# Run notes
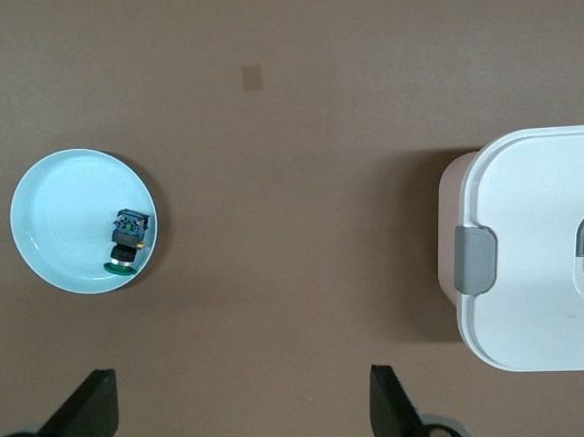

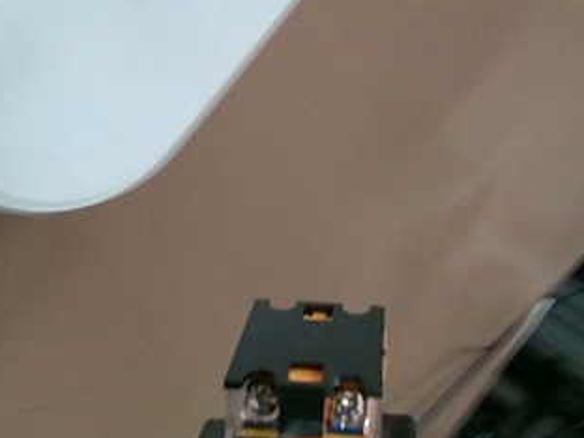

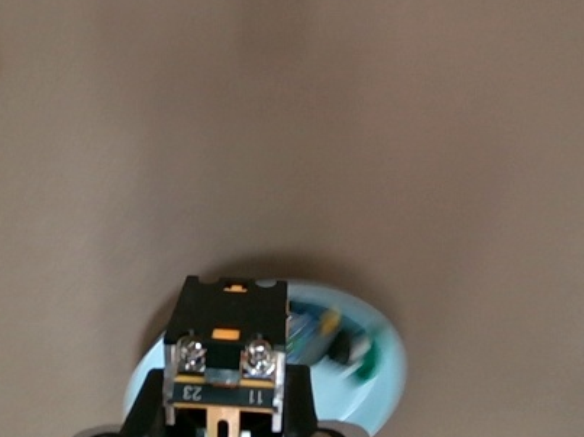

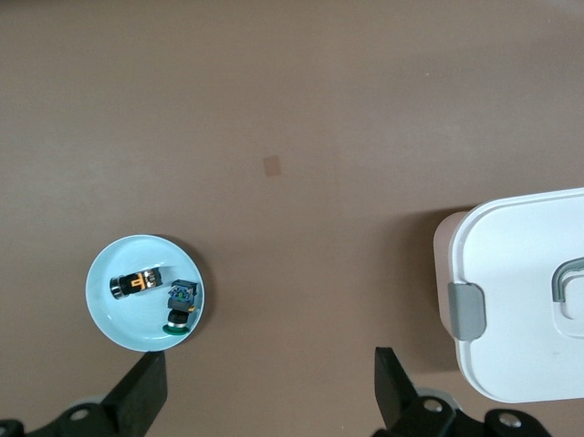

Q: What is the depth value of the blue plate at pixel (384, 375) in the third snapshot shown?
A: About 404mm.
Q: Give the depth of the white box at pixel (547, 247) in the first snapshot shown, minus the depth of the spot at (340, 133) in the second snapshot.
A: -158mm.
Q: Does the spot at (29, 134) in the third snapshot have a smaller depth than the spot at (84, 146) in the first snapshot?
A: Yes.
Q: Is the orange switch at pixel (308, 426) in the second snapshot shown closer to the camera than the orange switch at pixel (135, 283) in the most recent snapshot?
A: Yes.
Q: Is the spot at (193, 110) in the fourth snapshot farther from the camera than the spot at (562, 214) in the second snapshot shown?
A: No.
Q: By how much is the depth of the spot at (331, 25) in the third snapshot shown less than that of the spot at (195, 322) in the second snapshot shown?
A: 280mm.
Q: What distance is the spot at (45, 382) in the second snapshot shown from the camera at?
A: About 518mm.
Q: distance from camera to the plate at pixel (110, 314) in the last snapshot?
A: About 566mm.
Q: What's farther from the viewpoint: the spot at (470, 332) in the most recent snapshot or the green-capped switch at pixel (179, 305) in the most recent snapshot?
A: The green-capped switch at pixel (179, 305) in the most recent snapshot.
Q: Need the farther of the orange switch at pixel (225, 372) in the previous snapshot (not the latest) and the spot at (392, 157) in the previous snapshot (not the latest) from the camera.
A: The spot at (392, 157) in the previous snapshot (not the latest).
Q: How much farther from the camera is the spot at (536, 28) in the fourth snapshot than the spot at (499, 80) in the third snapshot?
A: 188mm.
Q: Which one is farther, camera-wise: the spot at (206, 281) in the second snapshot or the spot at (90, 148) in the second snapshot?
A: The spot at (206, 281) in the second snapshot.
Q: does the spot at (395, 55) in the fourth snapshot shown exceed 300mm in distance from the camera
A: Yes.
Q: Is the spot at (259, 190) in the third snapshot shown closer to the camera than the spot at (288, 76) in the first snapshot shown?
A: Yes.
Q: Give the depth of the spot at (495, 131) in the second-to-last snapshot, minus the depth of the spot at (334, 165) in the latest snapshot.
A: -198mm.
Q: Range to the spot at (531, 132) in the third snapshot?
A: About 340mm.
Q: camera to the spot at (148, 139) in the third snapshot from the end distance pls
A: About 316mm.
